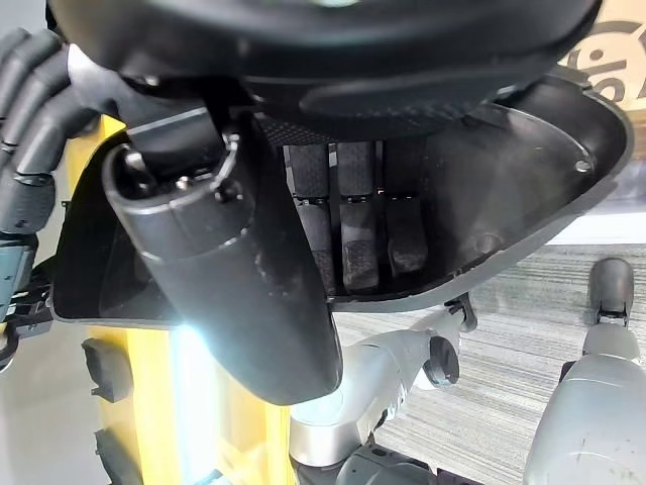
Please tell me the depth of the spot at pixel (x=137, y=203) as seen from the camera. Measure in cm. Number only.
6.3
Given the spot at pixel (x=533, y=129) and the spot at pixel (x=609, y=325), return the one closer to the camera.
spot at pixel (x=533, y=129)
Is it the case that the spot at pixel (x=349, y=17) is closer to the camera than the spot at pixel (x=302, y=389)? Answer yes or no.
yes
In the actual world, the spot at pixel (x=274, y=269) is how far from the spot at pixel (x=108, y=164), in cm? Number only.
4.3
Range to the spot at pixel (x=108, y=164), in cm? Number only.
6.6
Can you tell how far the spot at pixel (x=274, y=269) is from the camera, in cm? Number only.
7.6
